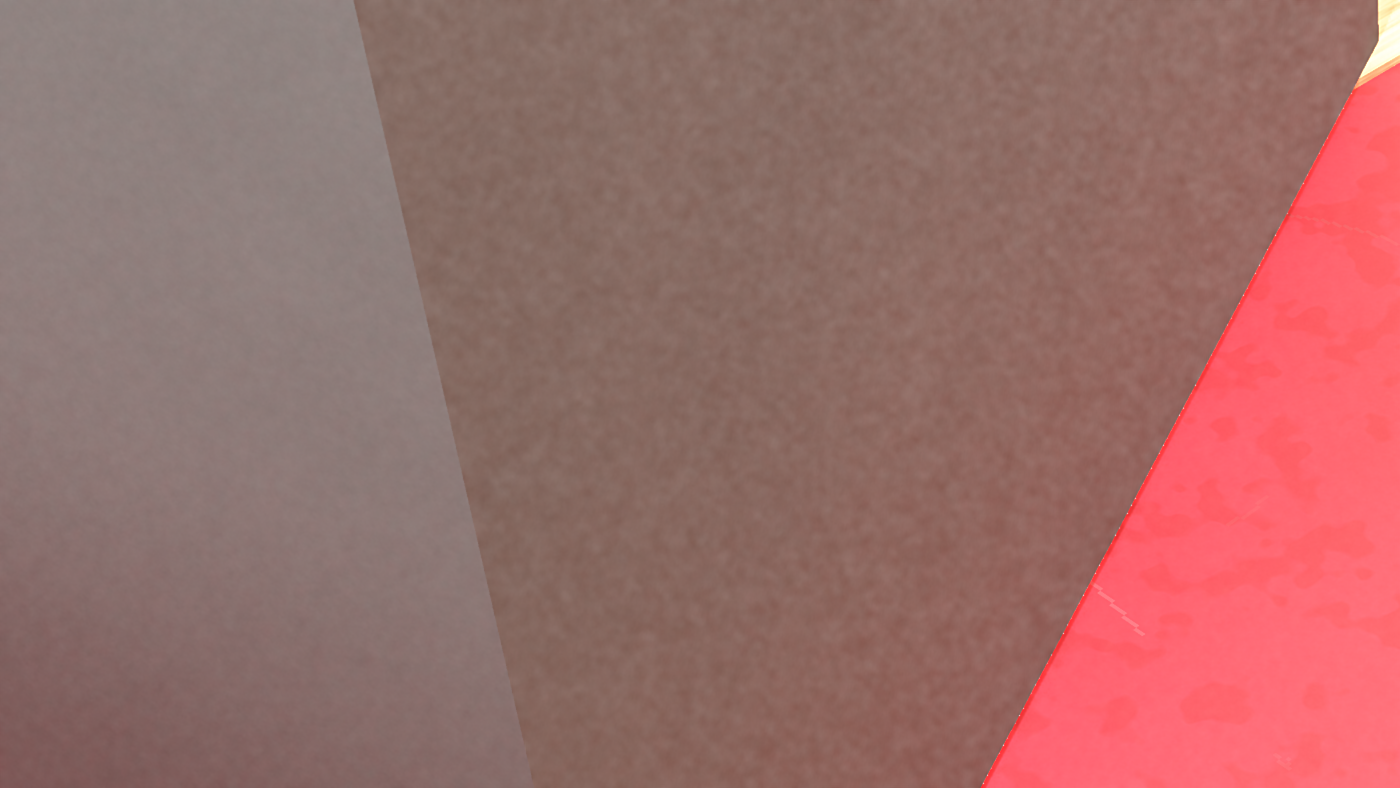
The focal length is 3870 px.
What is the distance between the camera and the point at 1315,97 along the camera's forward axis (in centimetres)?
57.6

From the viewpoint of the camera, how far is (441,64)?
32.7 centimetres

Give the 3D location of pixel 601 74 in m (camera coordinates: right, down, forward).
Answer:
(-0.009, -0.029, 0.355)

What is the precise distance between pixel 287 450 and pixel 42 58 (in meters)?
0.04

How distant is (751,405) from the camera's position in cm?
40.3

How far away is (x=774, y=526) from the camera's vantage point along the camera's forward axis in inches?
16.33

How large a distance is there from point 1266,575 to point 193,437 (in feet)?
0.67

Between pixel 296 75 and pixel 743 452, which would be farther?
pixel 743 452

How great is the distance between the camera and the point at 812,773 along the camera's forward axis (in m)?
0.44

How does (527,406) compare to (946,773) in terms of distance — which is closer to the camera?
(527,406)

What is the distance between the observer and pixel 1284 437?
0.54 m

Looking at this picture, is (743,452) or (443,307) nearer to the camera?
(443,307)

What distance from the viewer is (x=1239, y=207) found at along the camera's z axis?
1.808ft

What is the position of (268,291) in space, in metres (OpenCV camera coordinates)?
(-0.038, -0.009, 0.340)

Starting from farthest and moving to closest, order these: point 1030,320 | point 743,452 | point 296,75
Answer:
point 1030,320, point 743,452, point 296,75

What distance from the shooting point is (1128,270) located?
1.673ft

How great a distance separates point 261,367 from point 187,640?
44 mm

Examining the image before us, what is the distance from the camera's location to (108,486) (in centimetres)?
37.0

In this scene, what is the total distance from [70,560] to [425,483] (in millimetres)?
50

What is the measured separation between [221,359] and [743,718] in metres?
0.09

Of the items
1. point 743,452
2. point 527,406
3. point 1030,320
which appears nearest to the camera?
point 527,406

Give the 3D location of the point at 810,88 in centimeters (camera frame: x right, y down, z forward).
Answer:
(1.1, -3.2, 40.1)

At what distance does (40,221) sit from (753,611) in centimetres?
10.1
